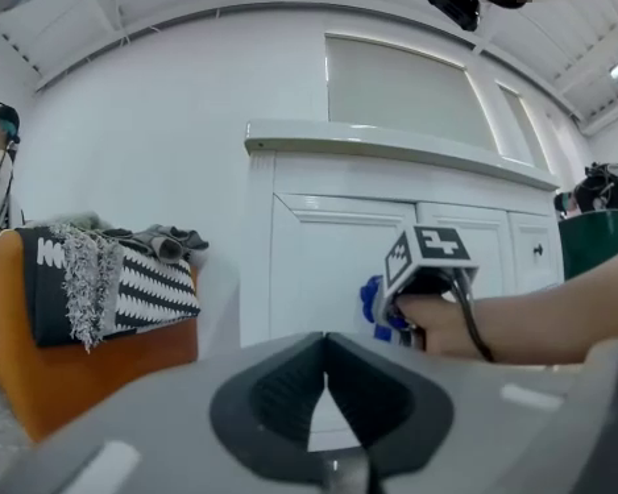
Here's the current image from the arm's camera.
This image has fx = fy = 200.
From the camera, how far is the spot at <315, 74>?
~986 millimeters.

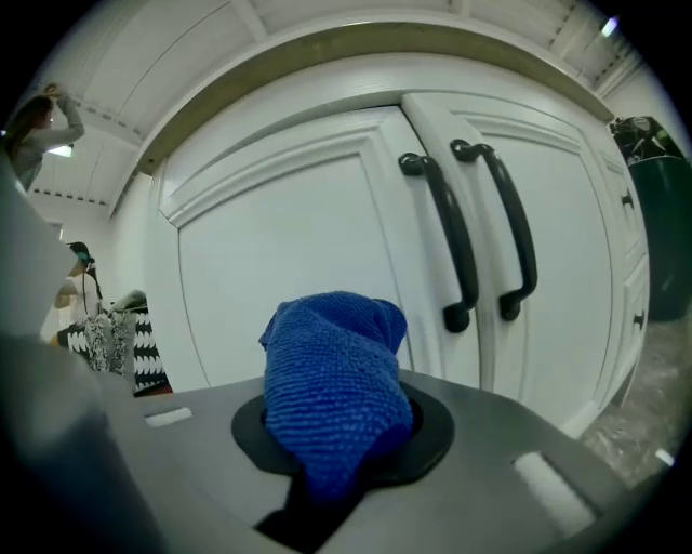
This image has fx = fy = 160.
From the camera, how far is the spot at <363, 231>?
~96 millimeters.

